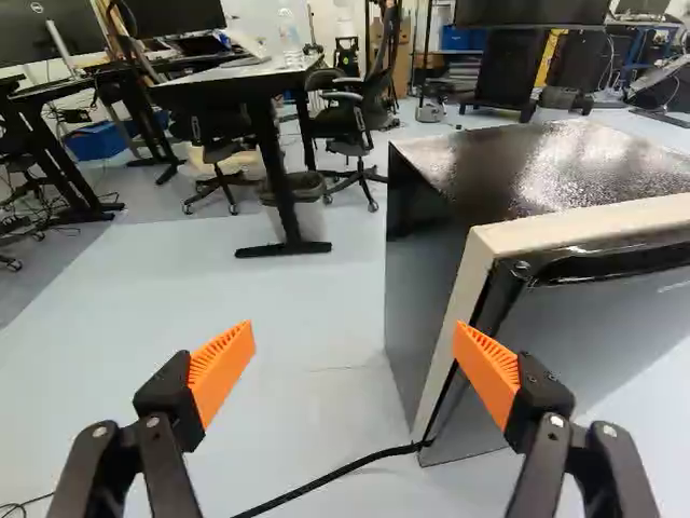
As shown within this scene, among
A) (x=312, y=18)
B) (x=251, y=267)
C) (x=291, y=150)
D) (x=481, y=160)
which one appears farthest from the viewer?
(x=312, y=18)

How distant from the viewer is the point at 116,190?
2.496m

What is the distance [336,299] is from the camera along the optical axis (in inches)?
49.49

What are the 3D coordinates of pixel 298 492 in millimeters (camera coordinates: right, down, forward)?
(-165, 642, 737)

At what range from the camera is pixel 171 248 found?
5.508 ft

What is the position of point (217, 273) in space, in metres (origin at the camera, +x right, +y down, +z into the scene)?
(-0.787, 0.018, 1.466)

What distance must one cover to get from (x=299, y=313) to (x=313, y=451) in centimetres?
56.0

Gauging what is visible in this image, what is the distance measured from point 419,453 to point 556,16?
165.13 inches

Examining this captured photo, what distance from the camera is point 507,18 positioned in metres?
2.817

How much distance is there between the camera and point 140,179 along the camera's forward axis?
265.6cm

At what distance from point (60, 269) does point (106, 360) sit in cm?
107.0

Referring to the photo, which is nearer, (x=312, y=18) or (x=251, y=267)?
(x=251, y=267)

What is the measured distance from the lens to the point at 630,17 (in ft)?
13.131

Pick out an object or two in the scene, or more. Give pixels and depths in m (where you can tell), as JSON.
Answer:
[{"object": "fridge", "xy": [604, 357], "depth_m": 0.408}, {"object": "floor", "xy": [292, 400], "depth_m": 0.926}, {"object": "black cable", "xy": [345, 469]}]

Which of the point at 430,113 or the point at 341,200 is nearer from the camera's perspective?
the point at 341,200

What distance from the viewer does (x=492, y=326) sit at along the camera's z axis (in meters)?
0.287

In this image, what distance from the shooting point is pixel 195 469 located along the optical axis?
31.23 inches

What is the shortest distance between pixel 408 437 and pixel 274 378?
52.4 cm
